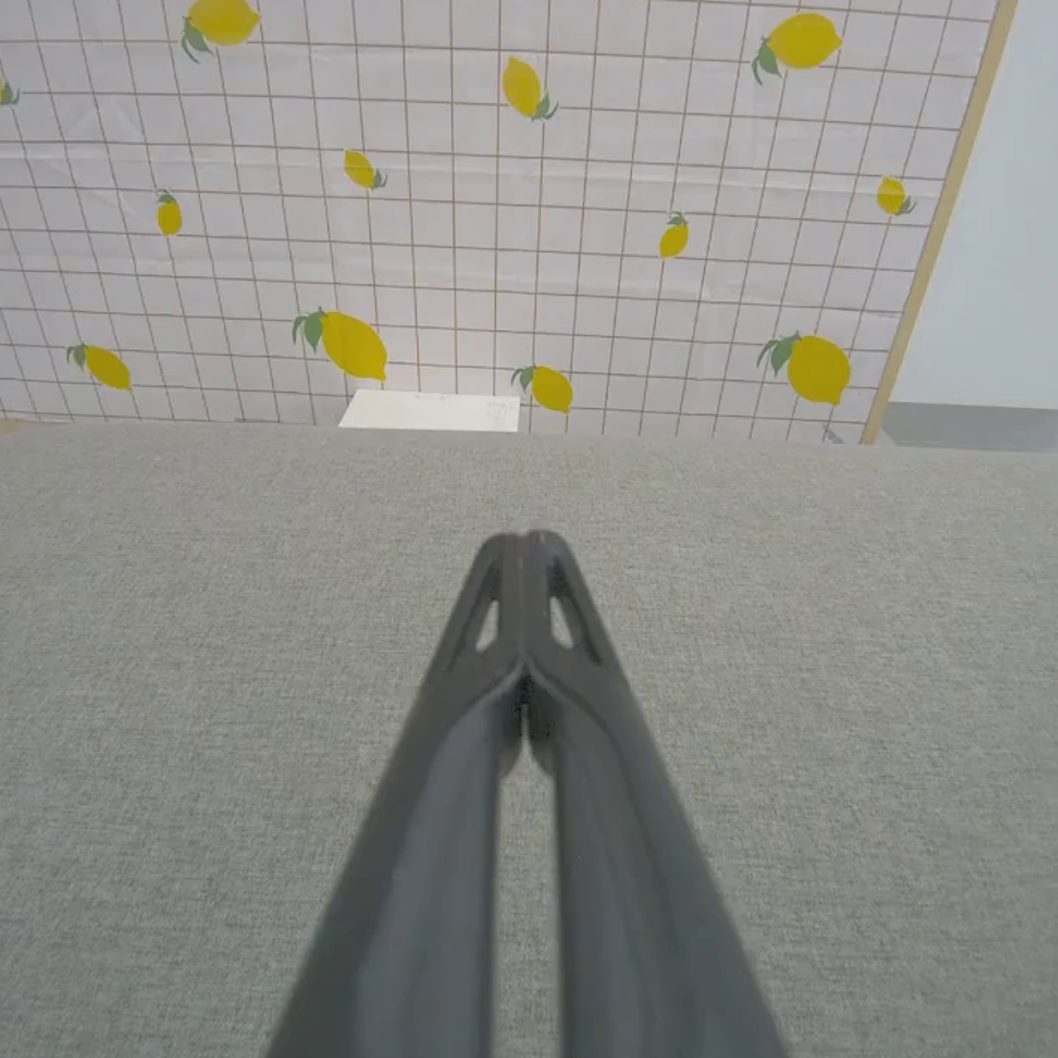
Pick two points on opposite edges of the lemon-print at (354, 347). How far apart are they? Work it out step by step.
Physical size ≈ 12.0 cm
Edge pixels: (305, 314), (384, 368)
Size in the image = √((384 − 305)² + (368 − 314)²) = 96 px
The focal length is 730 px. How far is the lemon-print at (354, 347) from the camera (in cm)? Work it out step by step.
Depth = focal length × physical size / size in the image = 730 × 12.0 / 96 = 91.2 cm
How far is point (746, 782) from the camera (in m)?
0.24
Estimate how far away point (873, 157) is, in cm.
78.7
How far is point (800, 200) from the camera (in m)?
0.81
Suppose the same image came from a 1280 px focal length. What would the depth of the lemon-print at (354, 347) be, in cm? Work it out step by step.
Depth = focal length × physical size / size in the image = 1280 × 12.0 / 96 = 160.0 cm
